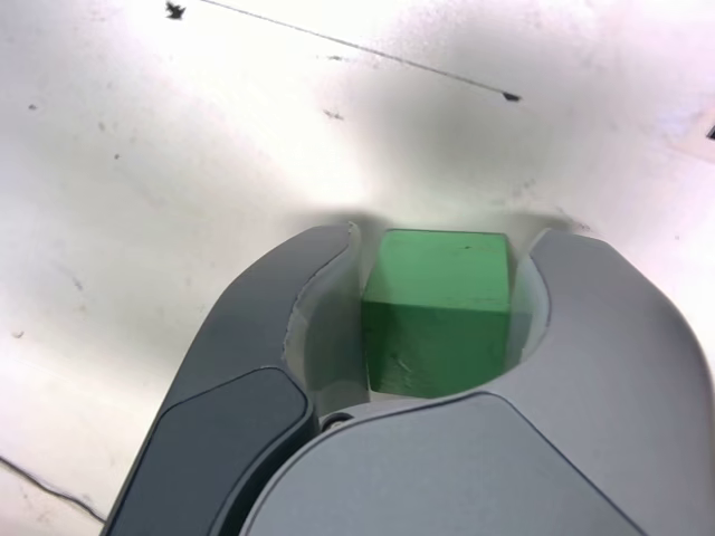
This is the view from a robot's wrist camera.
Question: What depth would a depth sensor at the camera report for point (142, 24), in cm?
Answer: 13.2cm.

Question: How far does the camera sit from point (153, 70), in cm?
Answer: 14.0cm.

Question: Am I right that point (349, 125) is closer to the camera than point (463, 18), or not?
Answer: No.

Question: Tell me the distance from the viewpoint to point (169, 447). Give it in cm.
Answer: 6.6cm.

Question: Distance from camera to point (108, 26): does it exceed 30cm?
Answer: No.

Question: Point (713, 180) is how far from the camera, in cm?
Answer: 12.1cm.

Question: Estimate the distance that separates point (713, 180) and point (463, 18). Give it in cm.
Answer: 8.4cm.

